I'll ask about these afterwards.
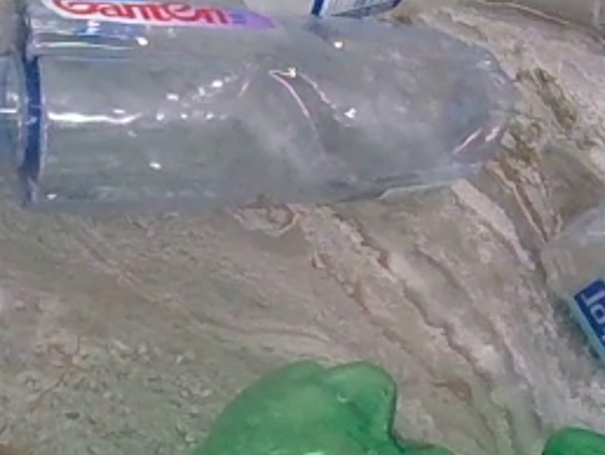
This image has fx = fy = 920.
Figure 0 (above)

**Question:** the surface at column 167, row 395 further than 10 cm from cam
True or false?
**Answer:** true

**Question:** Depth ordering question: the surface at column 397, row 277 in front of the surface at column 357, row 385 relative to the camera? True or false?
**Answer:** false

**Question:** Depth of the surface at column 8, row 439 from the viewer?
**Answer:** approximately 23.2 cm

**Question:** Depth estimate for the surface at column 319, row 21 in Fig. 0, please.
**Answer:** approximately 28.3 cm

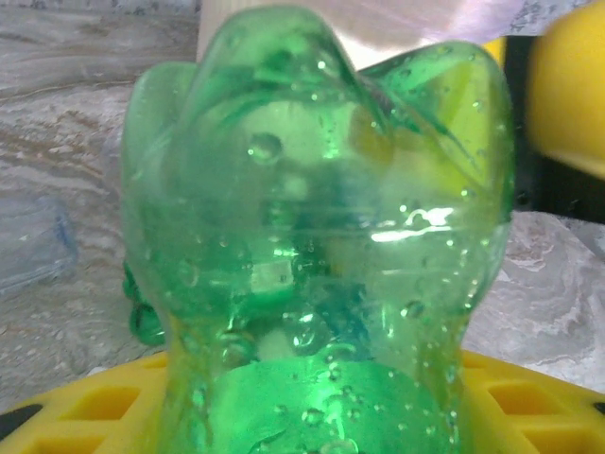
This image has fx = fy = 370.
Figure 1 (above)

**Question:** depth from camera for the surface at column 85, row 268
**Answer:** approximately 25.6 cm

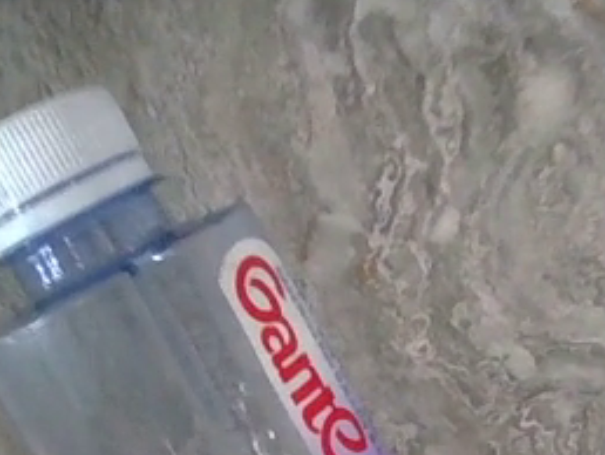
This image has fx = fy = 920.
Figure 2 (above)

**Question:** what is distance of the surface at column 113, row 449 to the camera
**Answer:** approximately 14.3 cm

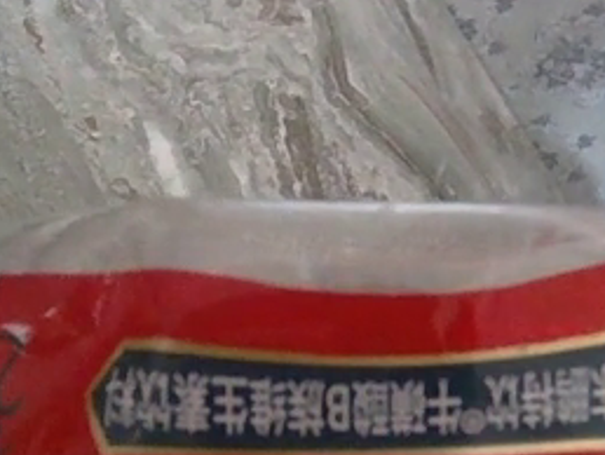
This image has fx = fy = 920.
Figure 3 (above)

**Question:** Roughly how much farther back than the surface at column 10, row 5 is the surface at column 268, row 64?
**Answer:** approximately 10.0 cm

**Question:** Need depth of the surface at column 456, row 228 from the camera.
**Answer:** approximately 6.3 cm

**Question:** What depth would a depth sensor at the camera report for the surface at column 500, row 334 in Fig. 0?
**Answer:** approximately 31.8 cm

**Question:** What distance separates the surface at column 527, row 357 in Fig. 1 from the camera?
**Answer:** approximately 36.6 cm

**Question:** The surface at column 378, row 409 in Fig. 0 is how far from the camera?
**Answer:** approximately 20.7 cm

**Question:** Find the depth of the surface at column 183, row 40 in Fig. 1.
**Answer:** approximately 46.9 cm

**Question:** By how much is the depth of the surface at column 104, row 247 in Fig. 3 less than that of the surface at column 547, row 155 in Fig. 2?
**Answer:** 18.2 cm

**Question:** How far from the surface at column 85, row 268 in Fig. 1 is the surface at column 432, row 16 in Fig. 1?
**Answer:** approximately 28.7 cm

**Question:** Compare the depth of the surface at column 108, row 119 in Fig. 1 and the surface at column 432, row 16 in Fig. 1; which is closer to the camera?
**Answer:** the surface at column 432, row 16 in Fig. 1

